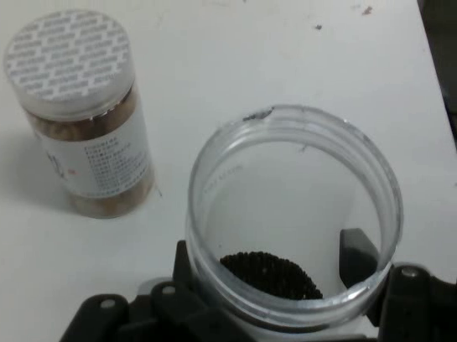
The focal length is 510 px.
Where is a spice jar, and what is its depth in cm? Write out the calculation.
Pixel: (68, 62)
Opposite edges: (36, 136), (136, 91)
Size in pixels = √((136 - 36)² + (136 - 91)²) = 110 px
Real size ≈ 5.9 cm
Distance from the camera = focal length × real size / size in pixels = 510 × 5.9 / 110 = 27.4 cm
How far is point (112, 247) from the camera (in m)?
0.331
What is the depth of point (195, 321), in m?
0.117
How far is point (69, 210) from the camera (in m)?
0.347
